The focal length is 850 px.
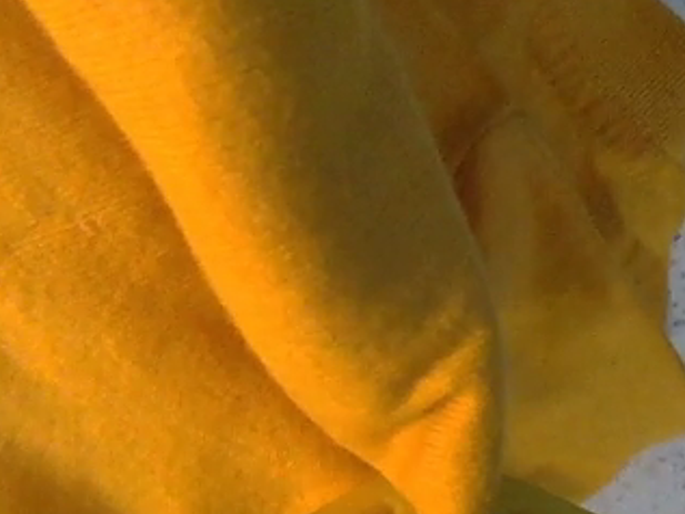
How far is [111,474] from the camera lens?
123 millimetres

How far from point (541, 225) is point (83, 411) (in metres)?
0.077

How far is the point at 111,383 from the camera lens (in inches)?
4.70

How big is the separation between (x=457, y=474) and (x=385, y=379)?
11mm

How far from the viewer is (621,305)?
155 millimetres

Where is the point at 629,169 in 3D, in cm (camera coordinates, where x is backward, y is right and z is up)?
(-15.2, 5.4, 1.6)

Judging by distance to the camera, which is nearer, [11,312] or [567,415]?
[11,312]

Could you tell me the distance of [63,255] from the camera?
11.4 centimetres

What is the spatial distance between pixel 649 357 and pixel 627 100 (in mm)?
52

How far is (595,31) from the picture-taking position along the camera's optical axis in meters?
0.144

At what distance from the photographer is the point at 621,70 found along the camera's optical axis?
0.147 m

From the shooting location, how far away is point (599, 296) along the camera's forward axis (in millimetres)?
152

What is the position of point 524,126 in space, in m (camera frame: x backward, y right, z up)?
(-0.140, 0.031, 0.022)

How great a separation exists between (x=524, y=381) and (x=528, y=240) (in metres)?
0.026

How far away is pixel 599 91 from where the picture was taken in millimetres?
146

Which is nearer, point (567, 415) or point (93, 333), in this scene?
point (93, 333)

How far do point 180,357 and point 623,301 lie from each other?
8.2cm

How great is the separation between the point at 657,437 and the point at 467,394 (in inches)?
4.55

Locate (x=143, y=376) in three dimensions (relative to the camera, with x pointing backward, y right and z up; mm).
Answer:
(-120, -27, -16)

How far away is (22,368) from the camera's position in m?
0.118
